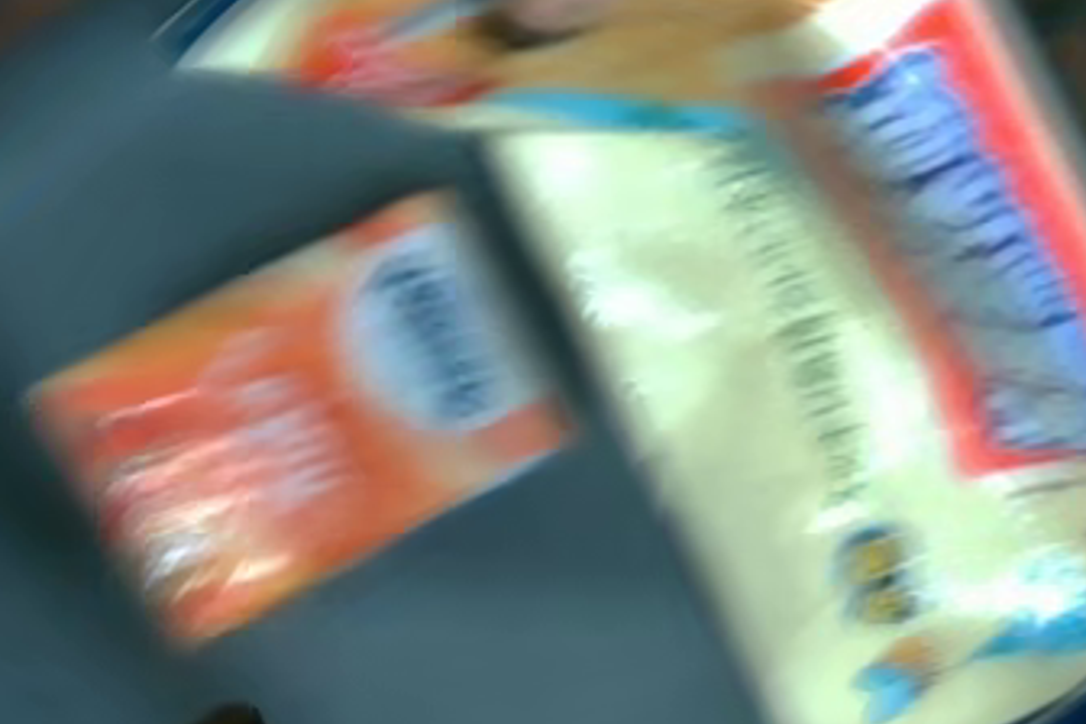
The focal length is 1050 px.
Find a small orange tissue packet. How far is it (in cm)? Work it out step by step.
Location: (328, 402)
Opposite edges: (232, 285), (372, 551)
Apparent size = √((372 − 232)² + (551 − 285)²) = 301 px
Real size ≈ 5.2 cm
Distance from the camera = focal length × real size ÷ apparent size = 1050 × 5.2 ÷ 301 = 18.1 cm
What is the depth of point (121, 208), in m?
0.197
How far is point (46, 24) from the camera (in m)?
0.180
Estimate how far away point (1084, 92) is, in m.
0.206
